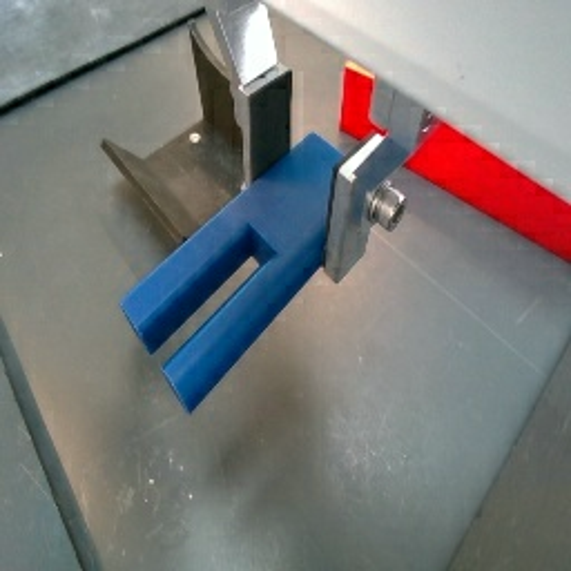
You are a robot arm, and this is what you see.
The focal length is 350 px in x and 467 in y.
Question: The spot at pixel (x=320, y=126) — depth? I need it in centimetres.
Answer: About 35.0 centimetres from the camera.

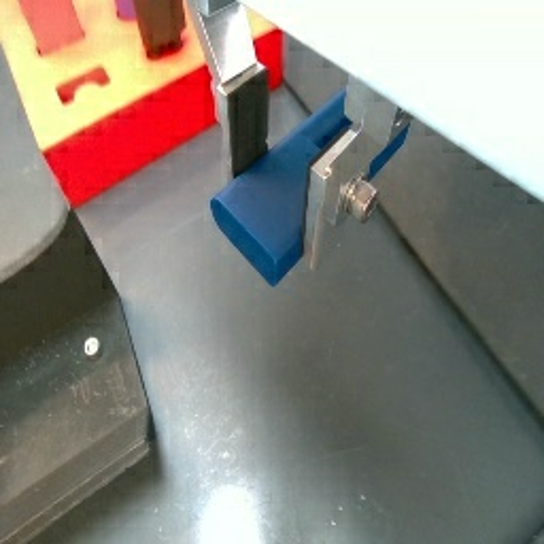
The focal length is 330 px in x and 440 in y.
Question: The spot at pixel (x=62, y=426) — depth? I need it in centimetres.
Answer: About 19.9 centimetres from the camera.

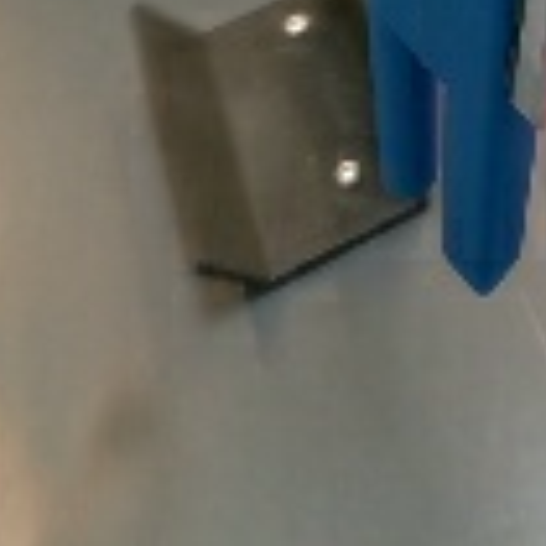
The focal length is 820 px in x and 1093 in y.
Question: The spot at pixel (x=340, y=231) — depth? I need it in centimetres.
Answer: About 36.9 centimetres from the camera.

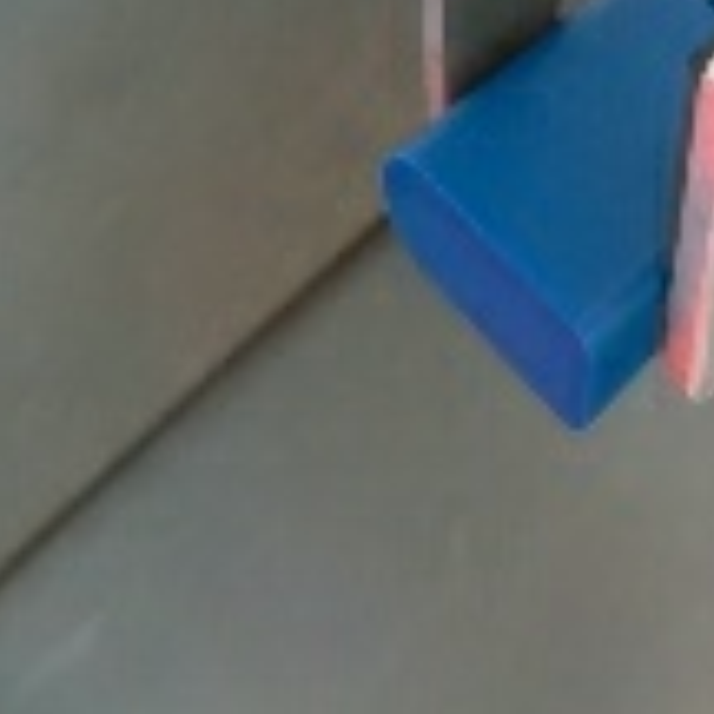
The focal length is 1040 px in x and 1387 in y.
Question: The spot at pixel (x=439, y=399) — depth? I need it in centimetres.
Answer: About 35.4 centimetres from the camera.

